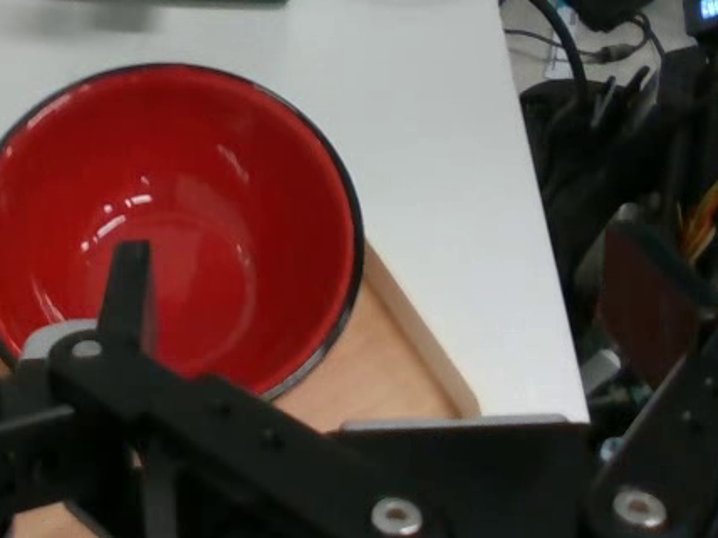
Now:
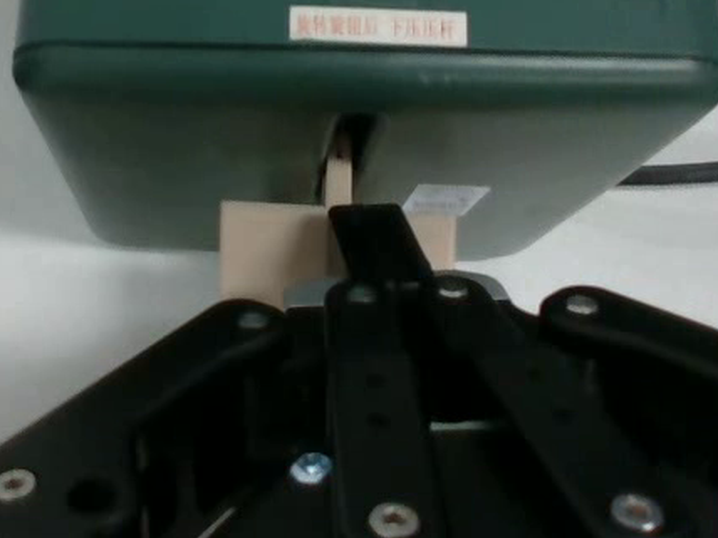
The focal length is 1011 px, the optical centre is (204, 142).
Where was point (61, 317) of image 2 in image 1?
[18, 32]
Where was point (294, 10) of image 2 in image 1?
out of view
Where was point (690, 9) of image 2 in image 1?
out of view
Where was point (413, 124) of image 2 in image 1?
out of view
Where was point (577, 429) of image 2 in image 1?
on the gripper
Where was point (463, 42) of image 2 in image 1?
out of view
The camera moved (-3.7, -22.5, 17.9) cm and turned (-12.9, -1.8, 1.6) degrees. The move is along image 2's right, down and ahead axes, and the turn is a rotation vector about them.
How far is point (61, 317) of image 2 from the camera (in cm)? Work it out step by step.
Same point in image 1: (18, 32)
Lens distortion: small
Without the rotation = (18, 32) rotated by (12.9, 1.8, -1.6) degrees = (36, -202)
Parallax in y = -202 − 317 = -519 px
Pixels from centre = -202 − 142 = -344 px
Depth = (focal length × move down − pixels from centre × move ahead) / parallax = (1011 × (-22.5) − (-344) × 17.9) / (-519) = (-22747.5 − (-6157.6)) / (-519) = -16589.9 / (-519) = 32.0 cm
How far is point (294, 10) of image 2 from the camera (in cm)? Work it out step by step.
Same point in image 1: out of view, so can't triangulate
Depth ≈ 17.6 cm
